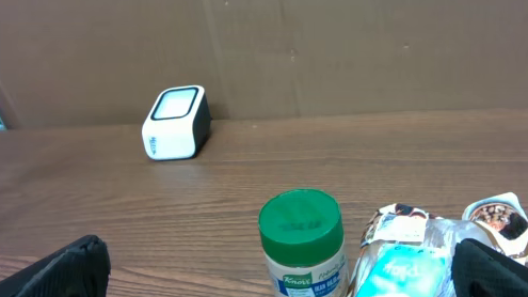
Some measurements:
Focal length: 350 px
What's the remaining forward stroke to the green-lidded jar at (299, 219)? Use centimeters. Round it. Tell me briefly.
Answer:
The approach-axis offset between the TCP and the green-lidded jar at (299, 219) is 14 centimeters.
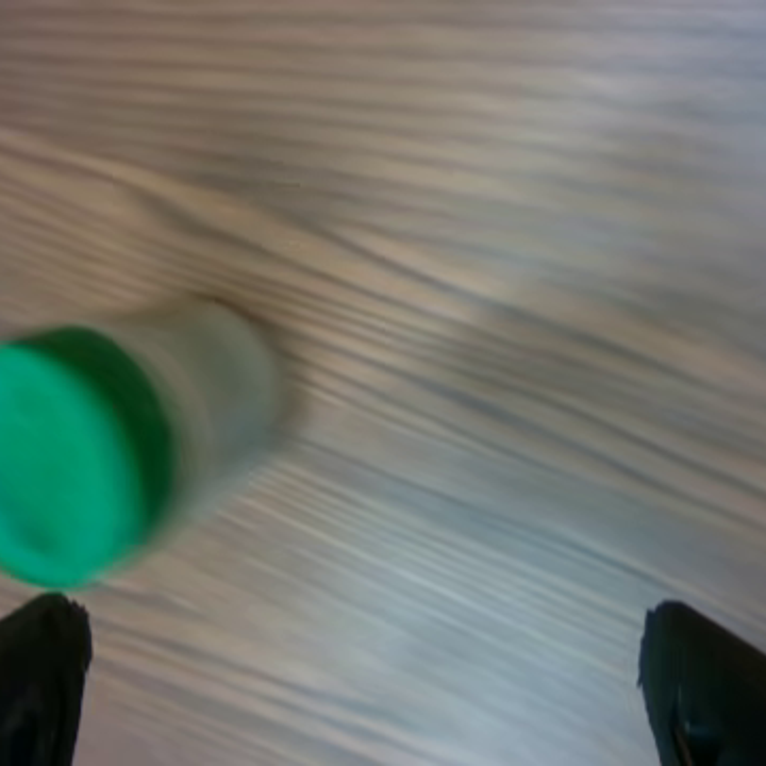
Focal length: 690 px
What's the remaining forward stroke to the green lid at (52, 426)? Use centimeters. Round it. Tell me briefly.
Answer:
The approach-axis offset between the TCP and the green lid at (52, 426) is 6 centimeters.
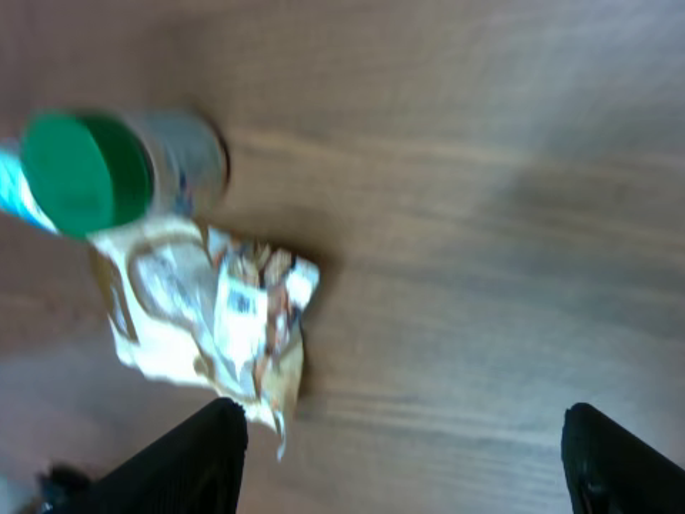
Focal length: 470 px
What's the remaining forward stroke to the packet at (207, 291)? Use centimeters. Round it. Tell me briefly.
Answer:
The approach-axis offset between the TCP and the packet at (207, 291) is 18 centimeters.
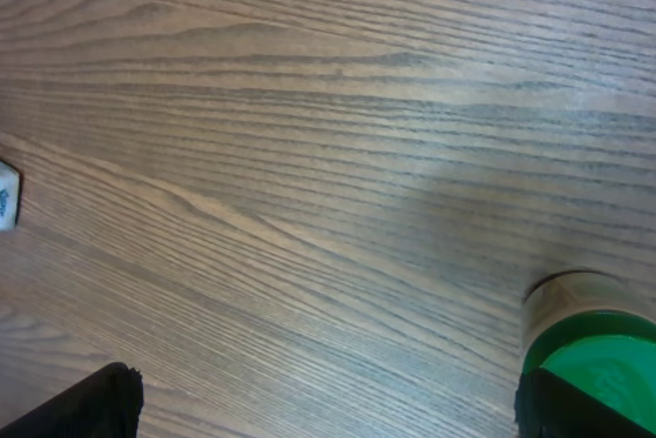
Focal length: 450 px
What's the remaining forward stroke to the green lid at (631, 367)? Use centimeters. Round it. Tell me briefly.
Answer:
The approach-axis offset between the TCP and the green lid at (631, 367) is 6 centimeters.
